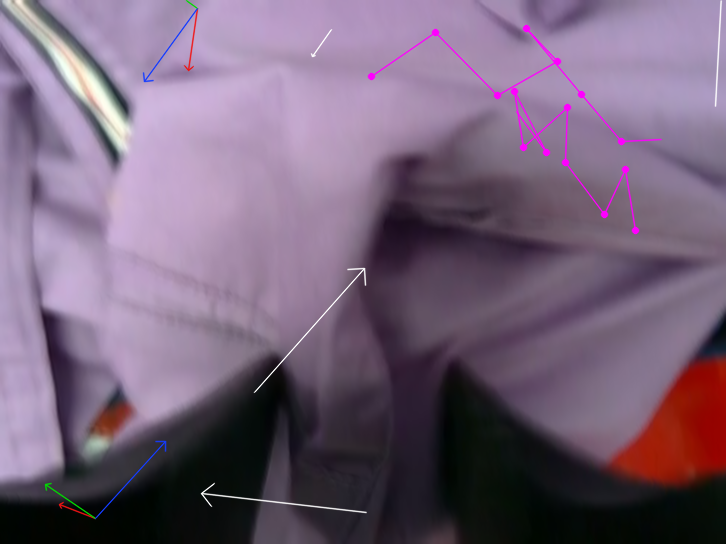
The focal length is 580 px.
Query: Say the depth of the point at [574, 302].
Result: approximately 0.145 meters
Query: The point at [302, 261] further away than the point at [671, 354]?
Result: no
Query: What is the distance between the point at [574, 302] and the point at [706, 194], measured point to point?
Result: approximately 0.039 meters
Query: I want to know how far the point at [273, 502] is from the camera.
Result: approximately 0.134 meters
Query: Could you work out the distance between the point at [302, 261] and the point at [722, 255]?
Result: approximately 0.101 meters
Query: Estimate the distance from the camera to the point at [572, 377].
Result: approximately 0.142 meters
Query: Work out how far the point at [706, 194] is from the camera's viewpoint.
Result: approximately 0.125 meters
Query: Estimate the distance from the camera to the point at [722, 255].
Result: approximately 0.137 meters
